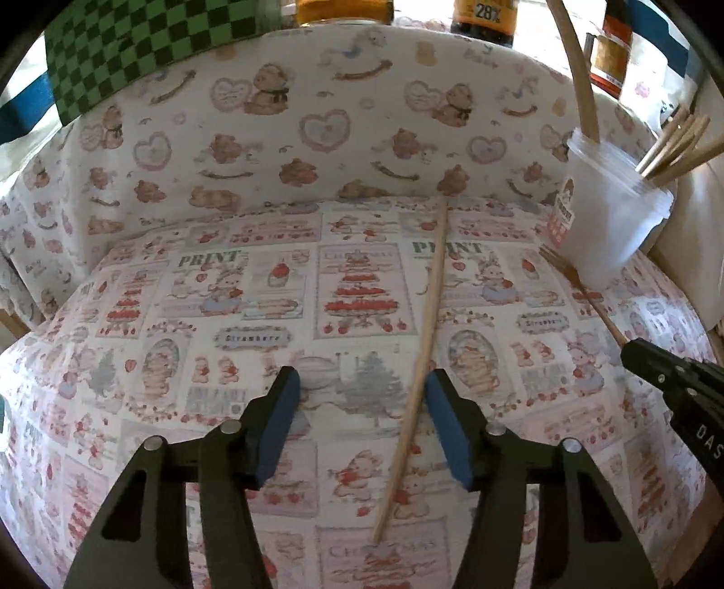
### what is distance of point 348,418 to the camera
approx. 11.8 centimetres

### i need the depth for point 378,208
approx. 21.7 centimetres

### Which one's nearer, point 416,179 or point 221,323?
point 221,323

### I need the depth offset of point 332,152 relative to point 229,374, please.
approx. 5.4 centimetres

### Not the pixel distance, the real one: how far is point 348,418 from point 416,179?
approx. 19.0 centimetres

### Check whether the distance from the camera to point 142,422 is below 20 centimetres. True or false?
true

